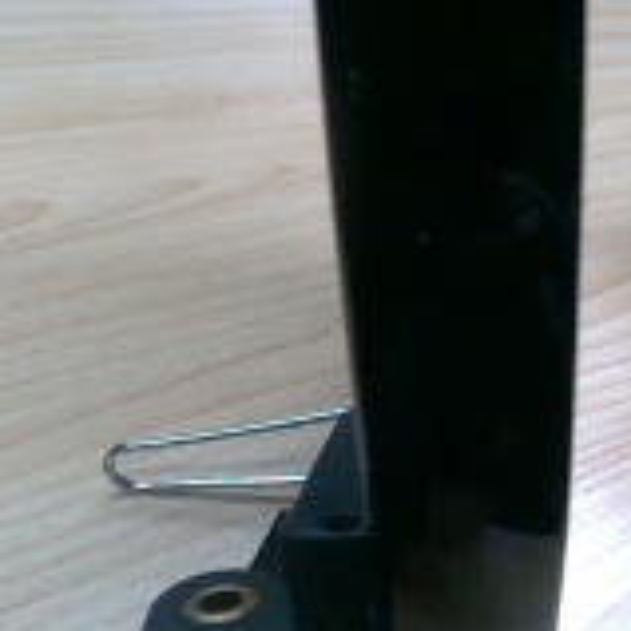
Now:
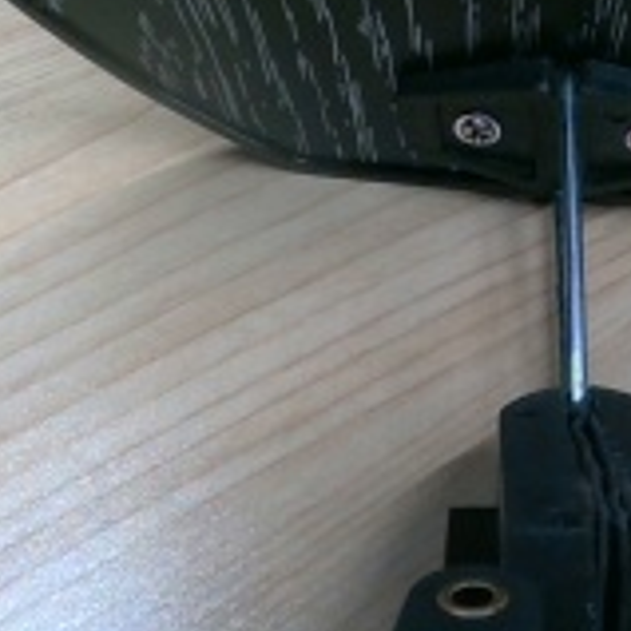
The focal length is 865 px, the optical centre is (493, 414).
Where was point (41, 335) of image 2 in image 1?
[83, 528]
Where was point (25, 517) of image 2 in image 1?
out of view
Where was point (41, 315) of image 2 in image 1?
[85, 514]
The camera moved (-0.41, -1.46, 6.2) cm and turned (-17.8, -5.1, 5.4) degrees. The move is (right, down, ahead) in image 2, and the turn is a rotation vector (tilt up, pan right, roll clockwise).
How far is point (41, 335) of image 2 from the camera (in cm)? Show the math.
Match in image 1: (83, 528)
Lens distortion: small
With the camera's turn undone = (83, 528) rotated by (17.8, 5.1, -5.4) degrees = (173, 292)
Shift in x = 173 - 41 = 132 px
Pixels from centre = 173 - 493 = -320 px
Depth = (focal length × move right - pixels from centre × move ahead) / shift = (865 × (-0.41) - (-320) × 6.2) / 132 = (-354.65 - (-1984)) / 132 = 1629.35 / 132 = 12.3 cm
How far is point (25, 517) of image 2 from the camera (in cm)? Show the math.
Match in image 1: out of view, so can't triangulate
Depth by eye ≈ 11.0 cm
